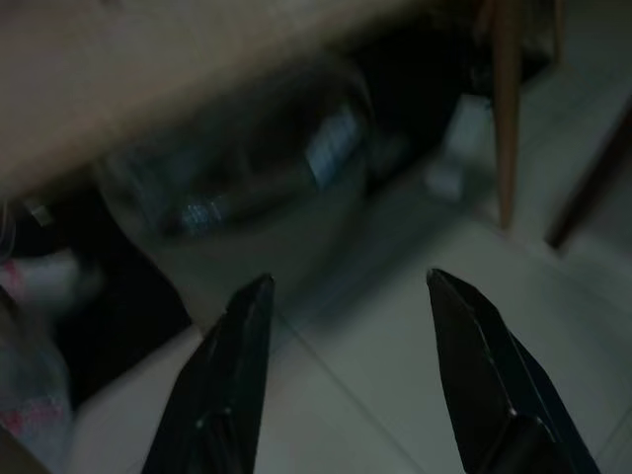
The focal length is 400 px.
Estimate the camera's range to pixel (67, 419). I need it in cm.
Close to 84.1 centimeters.

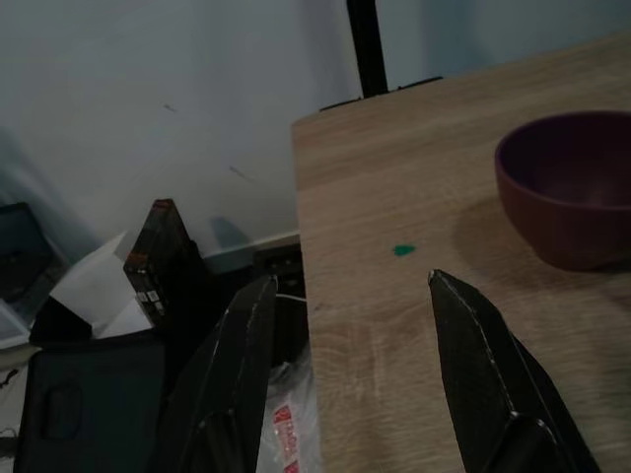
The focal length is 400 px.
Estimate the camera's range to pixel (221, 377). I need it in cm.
Close to 7.1 centimeters.

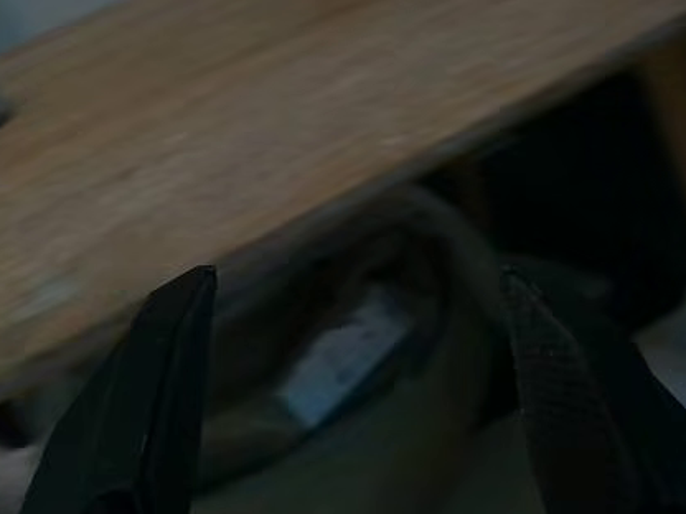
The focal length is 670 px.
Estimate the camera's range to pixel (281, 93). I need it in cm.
Close to 38.6 centimeters.

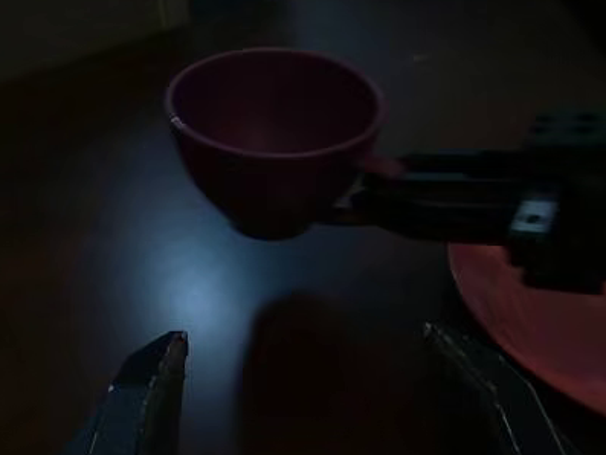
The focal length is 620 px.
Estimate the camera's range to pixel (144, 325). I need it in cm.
Close to 30.4 centimeters.

